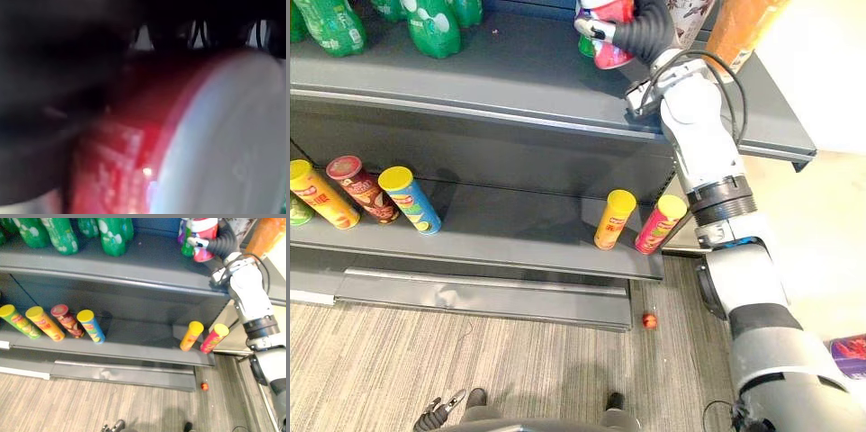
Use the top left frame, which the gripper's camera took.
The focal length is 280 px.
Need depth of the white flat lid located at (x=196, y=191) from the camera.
0.060 m.
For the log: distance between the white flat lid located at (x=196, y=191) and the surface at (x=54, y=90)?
0.036 m.
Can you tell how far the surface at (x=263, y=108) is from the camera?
0.072 m.
